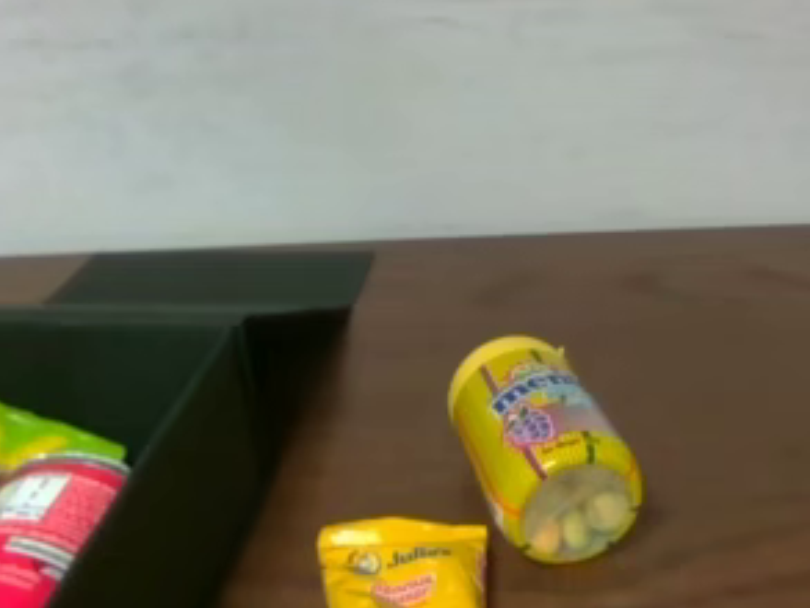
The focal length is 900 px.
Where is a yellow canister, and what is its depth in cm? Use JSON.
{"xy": [554, 460], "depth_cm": 31.2}
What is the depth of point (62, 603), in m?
0.234
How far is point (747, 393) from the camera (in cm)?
43.5
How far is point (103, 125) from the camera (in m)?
0.590
